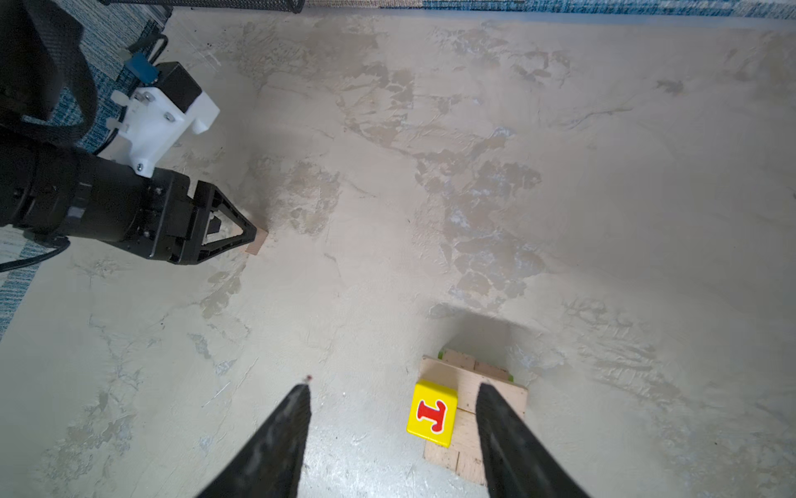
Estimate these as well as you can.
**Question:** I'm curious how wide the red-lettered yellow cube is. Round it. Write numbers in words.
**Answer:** One inch

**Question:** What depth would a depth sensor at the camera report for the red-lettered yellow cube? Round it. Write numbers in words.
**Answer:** Seven inches

